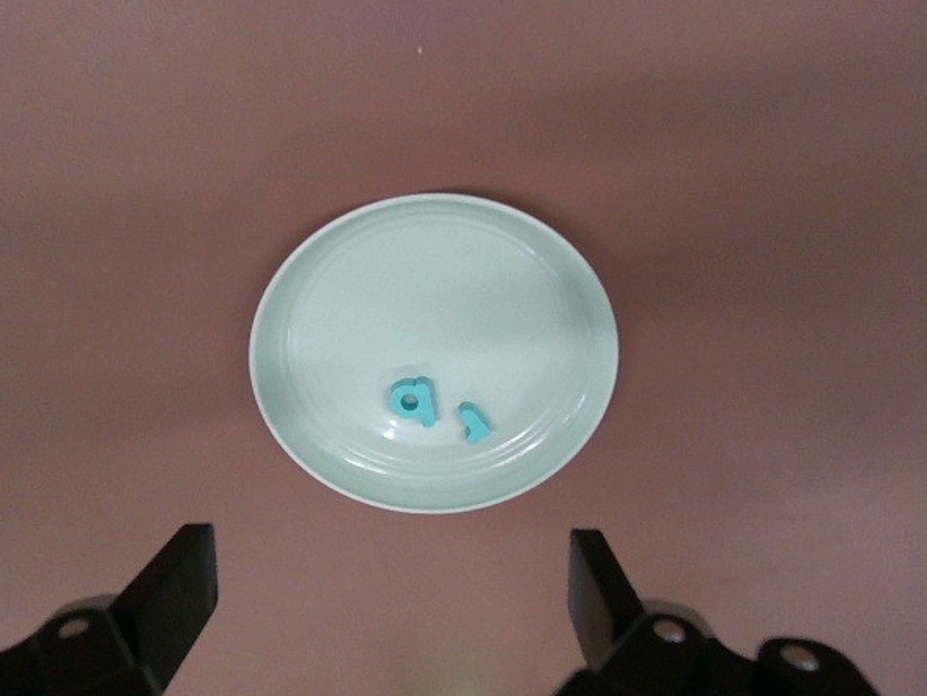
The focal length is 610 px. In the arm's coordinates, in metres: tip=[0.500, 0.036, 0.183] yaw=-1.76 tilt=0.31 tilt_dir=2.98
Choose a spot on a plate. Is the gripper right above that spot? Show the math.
Plate: at (446, 295)
Where the gripper would land: (411, 290)
Gap right in the image ≈ 0.019 m
Gap up in the image ≈ -0.003 m
Image right, in the arm's axes = (cos(yaw), sin(yaw)) = (cos(-1.76), sin(-1.76)) = (-0.188, -0.982)
Image up, in the arm's axes = (-sin(yaw), cos(yaw)) = (0.982, -0.188)
Move = gap right × image right + gap up × image up = 0.019 × (-0.188, -0.982) + (-0.003) × (0.982, -0.188) = (-0.007, -0.018) m
Target = tip + move = (0.500, 0.036) + (-0.007, -0.018) = (0.493, 0.018) m
Distance to move = √((-0.007)² + (-0.018)²) = 0.019 m
Lined up (within 0.02 m)? 0.019 < 0.02, so yes
